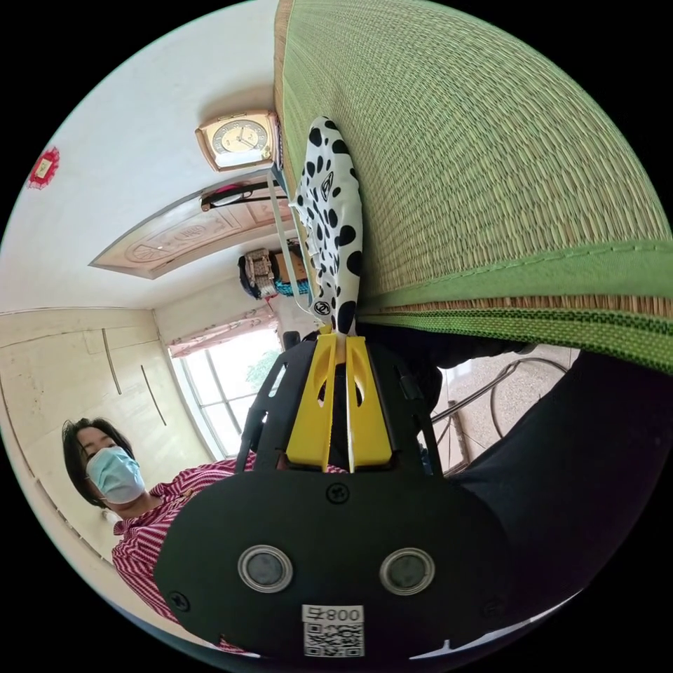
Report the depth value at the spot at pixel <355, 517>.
39 mm.
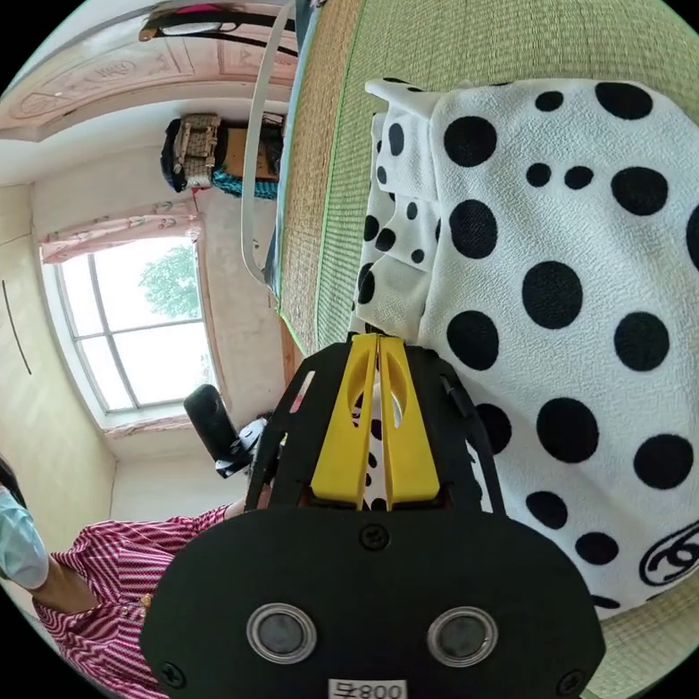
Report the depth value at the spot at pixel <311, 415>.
81 mm.
